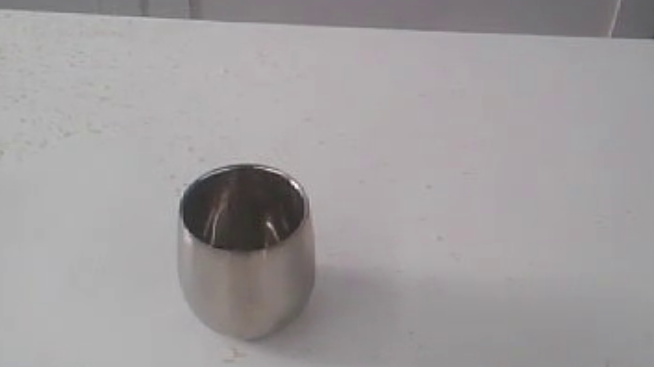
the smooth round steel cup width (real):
2.7 inches
